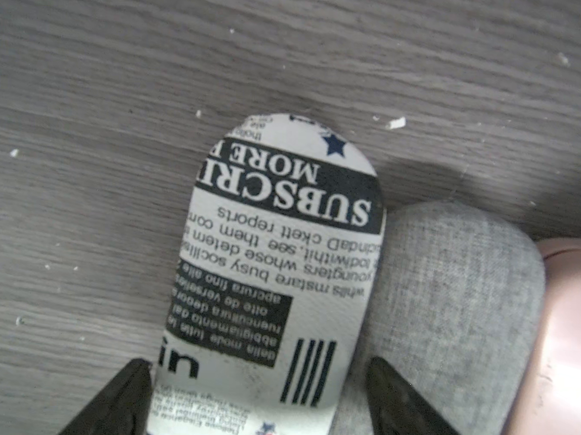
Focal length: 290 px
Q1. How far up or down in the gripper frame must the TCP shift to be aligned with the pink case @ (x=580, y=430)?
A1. Down 0.015 m

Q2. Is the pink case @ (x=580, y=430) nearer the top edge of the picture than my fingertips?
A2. No

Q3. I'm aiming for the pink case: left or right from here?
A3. Right

